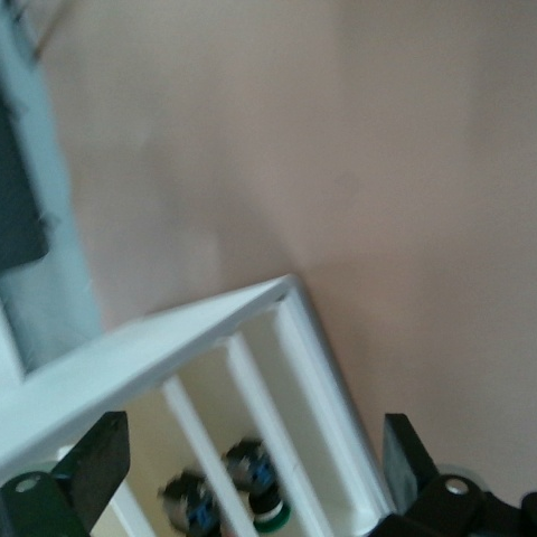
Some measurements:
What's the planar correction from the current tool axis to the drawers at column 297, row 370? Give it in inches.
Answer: 0.9 inches to the right, 2.3 inches down
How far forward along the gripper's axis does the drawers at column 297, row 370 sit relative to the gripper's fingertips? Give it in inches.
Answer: around 10.4 inches
